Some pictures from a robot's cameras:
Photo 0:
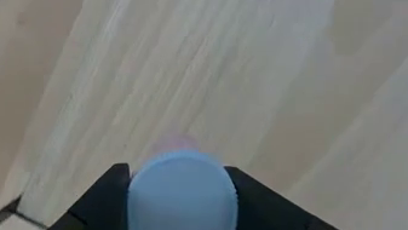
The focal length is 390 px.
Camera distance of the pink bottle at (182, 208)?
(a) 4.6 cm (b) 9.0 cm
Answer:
b
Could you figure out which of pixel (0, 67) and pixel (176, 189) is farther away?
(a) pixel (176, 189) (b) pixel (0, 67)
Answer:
b
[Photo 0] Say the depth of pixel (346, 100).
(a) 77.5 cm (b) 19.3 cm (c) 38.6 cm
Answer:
b
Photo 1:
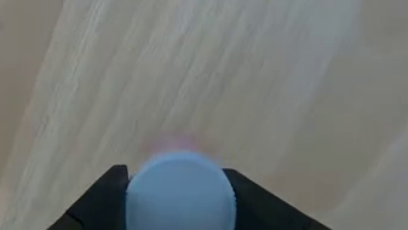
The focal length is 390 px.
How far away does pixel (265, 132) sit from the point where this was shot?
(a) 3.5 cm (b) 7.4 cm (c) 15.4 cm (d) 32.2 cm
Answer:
c
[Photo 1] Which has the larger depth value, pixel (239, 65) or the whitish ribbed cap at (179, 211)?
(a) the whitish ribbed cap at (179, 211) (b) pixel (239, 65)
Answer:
b
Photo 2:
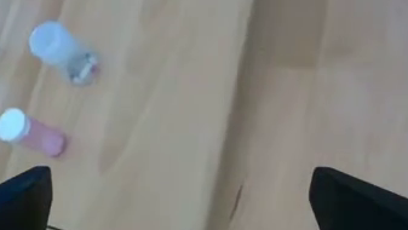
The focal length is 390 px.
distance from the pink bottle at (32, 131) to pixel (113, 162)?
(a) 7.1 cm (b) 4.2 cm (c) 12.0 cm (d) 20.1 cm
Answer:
a
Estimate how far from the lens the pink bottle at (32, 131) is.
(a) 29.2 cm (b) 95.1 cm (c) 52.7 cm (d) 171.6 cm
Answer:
a
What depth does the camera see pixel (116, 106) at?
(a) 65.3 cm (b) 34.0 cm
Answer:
b
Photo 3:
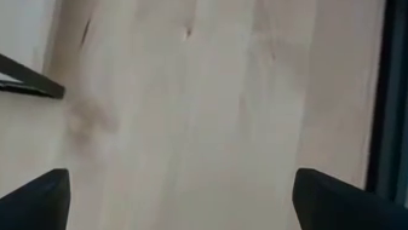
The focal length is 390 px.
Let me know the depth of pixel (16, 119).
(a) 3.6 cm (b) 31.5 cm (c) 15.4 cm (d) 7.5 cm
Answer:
b
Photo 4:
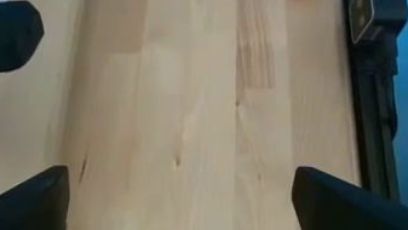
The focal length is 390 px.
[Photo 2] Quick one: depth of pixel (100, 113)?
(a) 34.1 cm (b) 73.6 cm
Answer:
a
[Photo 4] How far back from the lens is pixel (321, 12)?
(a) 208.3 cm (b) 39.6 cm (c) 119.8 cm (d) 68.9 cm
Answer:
b
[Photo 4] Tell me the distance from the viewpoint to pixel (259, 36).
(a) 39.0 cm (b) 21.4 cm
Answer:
a
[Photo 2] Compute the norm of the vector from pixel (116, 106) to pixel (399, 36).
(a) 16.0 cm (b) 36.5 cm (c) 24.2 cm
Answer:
c
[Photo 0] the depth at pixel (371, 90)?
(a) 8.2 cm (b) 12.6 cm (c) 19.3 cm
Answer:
c
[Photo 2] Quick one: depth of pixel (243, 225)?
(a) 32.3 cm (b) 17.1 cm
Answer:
a
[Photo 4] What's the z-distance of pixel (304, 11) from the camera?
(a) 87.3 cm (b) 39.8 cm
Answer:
b
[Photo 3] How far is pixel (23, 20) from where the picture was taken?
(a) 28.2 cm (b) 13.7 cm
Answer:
a
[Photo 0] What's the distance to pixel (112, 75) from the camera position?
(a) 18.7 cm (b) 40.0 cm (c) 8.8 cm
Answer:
a
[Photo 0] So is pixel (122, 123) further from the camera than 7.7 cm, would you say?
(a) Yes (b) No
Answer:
a
